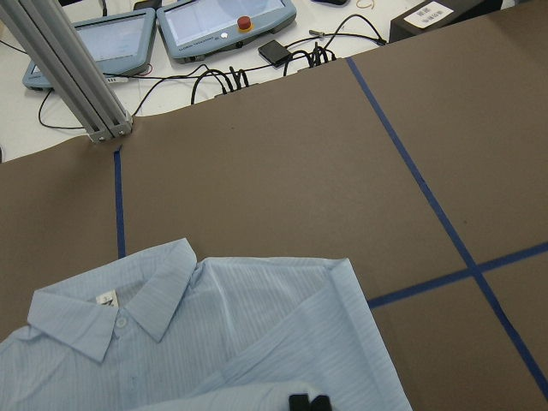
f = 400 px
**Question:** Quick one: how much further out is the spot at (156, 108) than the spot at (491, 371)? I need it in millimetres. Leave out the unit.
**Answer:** 445

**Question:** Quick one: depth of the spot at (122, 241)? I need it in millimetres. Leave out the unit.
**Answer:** 527

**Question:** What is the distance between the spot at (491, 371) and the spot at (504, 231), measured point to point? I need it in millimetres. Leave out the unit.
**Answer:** 160

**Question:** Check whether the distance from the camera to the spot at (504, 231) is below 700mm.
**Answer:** Yes.

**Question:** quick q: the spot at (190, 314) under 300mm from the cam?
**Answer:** No.

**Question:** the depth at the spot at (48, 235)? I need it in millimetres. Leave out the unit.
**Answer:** 551

